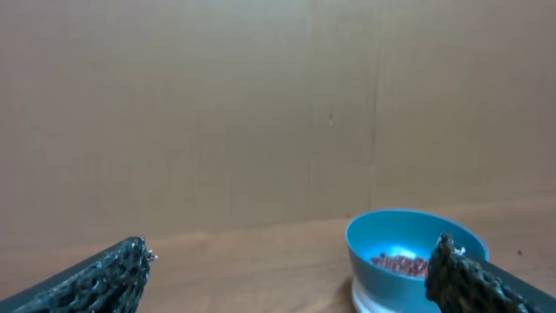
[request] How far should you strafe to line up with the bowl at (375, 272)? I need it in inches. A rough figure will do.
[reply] Right by 4 in
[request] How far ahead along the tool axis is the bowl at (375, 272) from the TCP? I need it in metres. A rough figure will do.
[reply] 0.16 m
